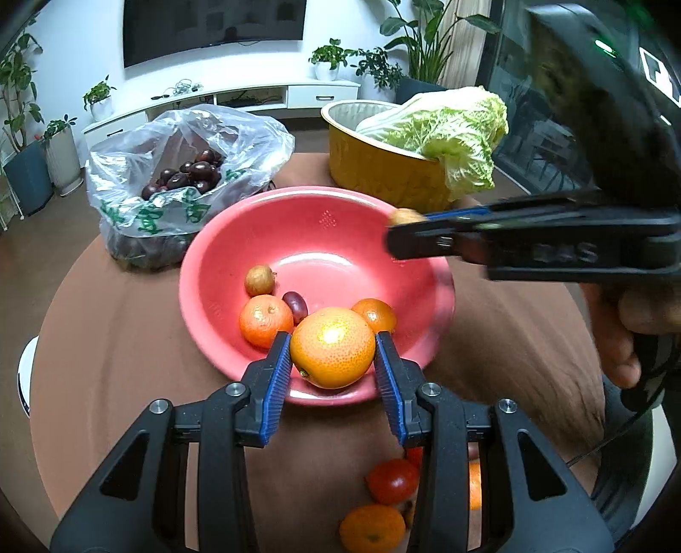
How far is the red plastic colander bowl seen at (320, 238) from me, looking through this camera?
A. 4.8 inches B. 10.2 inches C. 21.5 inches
B
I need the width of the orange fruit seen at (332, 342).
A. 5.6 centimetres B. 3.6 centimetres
B
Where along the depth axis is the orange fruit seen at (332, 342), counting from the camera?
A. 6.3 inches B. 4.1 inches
B
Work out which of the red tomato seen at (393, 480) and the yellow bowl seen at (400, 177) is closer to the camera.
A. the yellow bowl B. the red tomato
B
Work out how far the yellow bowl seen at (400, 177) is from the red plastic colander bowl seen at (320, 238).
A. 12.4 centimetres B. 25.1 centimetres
A
